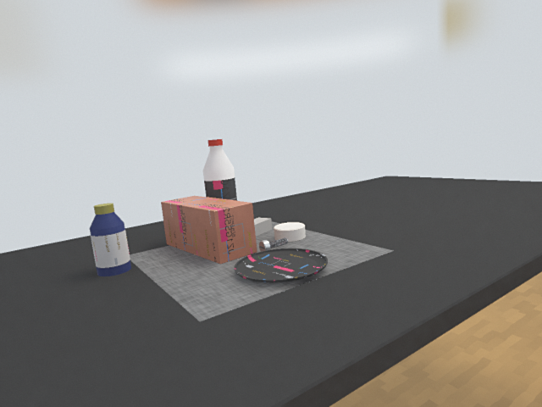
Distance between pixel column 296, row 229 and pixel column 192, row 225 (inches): 7.5
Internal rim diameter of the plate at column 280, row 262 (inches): 5.3
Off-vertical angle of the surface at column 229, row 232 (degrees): 0
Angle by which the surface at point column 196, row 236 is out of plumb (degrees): 0
